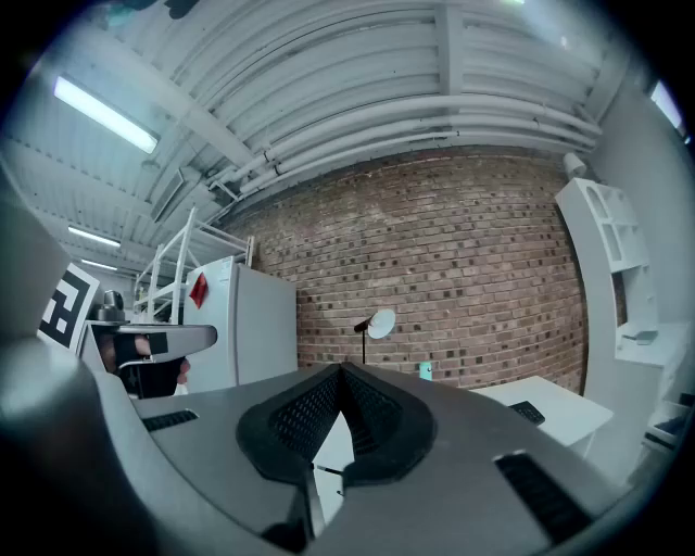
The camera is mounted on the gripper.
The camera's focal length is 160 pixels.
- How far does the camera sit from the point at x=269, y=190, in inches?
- 60.1 in.
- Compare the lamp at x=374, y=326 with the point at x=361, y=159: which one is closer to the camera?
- The lamp at x=374, y=326.
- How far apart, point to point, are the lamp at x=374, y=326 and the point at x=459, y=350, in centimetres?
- 57.8 cm.
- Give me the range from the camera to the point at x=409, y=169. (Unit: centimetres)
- 108.2 cm.
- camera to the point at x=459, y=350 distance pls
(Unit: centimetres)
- 79.4 cm.
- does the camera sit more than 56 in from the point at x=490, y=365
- No.
